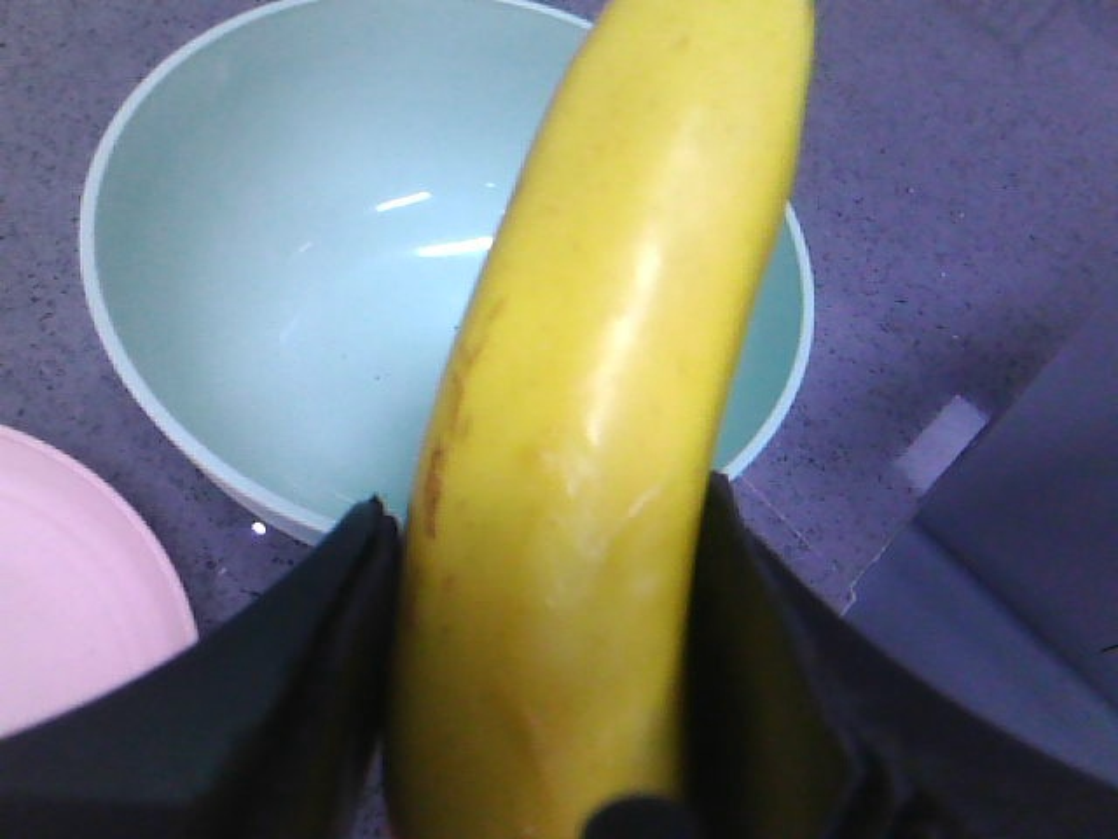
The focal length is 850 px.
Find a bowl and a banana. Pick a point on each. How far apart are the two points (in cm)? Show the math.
Bowl: pixel (297, 193), depth ~ 29.7 cm
Banana: pixel (565, 462), depth ~ 9.9 cm
Difference across the image ~ 11.8 cm
Depth difference = 29.7 - 9.9 = 19.8 cm
Straight-line distance = sqrt(difference across the image**2 + depth difference**2) = sqrt(11.8**2 + 19.8**2) = 23.0 cm
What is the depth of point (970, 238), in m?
0.420
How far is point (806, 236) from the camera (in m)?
0.395
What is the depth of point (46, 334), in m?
0.290
